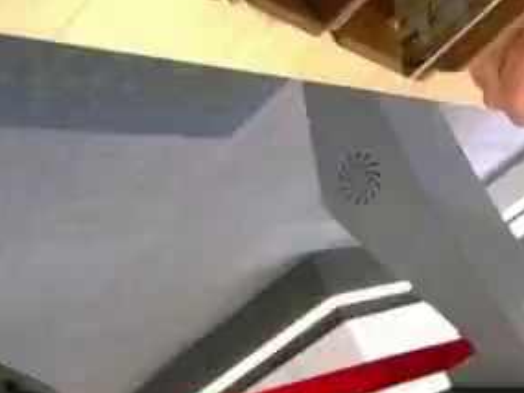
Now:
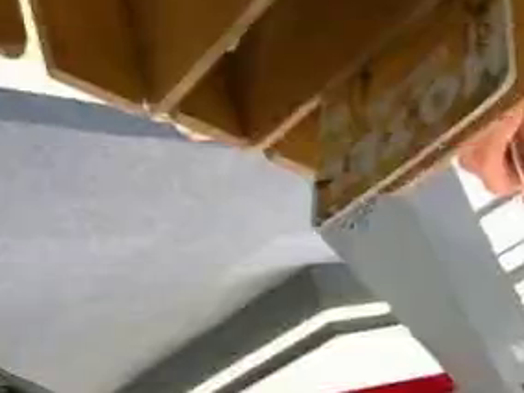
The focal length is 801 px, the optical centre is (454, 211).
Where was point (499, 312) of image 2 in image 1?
[511, 273]
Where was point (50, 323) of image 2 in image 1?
[60, 331]
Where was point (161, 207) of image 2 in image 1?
[162, 204]
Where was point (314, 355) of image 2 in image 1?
[324, 341]
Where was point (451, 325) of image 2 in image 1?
[465, 289]
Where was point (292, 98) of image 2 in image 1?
out of view
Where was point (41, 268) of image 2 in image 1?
[47, 275]
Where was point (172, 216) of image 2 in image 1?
[173, 213]
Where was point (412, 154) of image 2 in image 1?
out of view
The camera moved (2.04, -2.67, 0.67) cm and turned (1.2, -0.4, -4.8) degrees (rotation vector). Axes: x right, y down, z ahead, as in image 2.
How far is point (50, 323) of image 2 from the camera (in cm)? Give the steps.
Same point in image 1: (60, 331)
Lens distortion: small
Corrected for the turn = (60, 331) rotated by (-1.2, 0.4, 4.8) degrees = (56, 315)
Disparity in y = 315 - 323 = -8 px, too small to triangulate
Depth ≈ 245.9 cm
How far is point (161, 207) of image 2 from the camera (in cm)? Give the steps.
Same point in image 1: (162, 204)
Lens distortion: small
Corrected for the turn = (162, 204) rotated by (-1.2, 0.4, 4.8) degrees = (169, 197)
Disparity in y = 197 - 207 = -10 px
Pixels from centre = 197 - 211 = -14 px
Depth = (focal length · move down - pixels from centre · move ahead) / disparity = (801 · (-2.67) - (-14) · 0.67) / (-10) = (-2138.67 - (-9.38)) / (-10) = -2129.29 / (-10) = 212.9 cm
